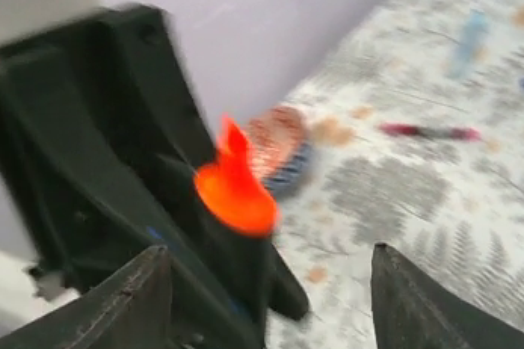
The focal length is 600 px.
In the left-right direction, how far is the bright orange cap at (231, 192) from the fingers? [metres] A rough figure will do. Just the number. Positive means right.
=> -0.01
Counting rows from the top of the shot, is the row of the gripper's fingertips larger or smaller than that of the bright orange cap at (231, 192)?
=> larger
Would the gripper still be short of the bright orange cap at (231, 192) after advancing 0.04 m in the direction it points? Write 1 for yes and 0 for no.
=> 0
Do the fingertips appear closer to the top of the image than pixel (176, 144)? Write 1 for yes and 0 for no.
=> 0
